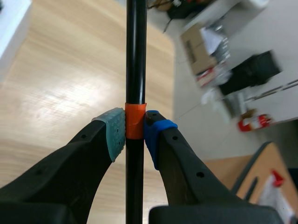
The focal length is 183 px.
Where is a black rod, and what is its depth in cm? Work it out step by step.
Pixel: (135, 60)
Edges: (124, 112), (144, 112)
Apparent size = 144 - 124 = 20 px
Physical size ≈ 1.3 cm
Distance = focal length × physical size / apparent size = 183 × 1.3 / 20 = 11.9 cm
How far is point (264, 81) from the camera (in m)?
1.873
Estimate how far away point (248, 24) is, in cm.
197.4
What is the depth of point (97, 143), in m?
0.089
